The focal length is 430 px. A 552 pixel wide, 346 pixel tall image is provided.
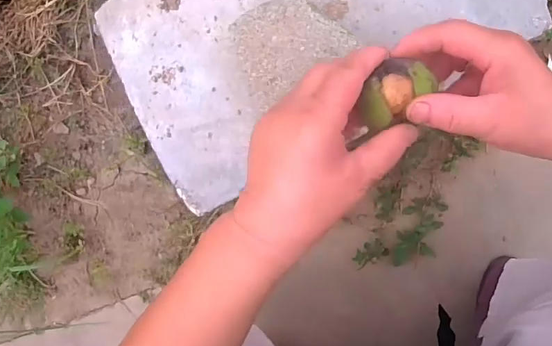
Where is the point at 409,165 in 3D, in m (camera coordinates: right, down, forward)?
(0.182, -0.008, 0.564)

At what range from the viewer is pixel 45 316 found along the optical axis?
76.7 centimetres

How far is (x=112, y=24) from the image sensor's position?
42.0cm

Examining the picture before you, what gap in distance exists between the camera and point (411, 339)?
0.609 meters

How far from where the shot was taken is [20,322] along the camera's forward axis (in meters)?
0.791

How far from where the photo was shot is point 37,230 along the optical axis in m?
0.718

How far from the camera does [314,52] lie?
0.330 meters

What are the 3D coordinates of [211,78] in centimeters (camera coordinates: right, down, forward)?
(-6.3, -9.0, 40.3)

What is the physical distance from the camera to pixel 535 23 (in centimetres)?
33.1

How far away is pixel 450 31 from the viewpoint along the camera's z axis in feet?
0.702

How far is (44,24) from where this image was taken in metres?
0.629

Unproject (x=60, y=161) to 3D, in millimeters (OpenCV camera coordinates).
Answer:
(-388, -12, 697)
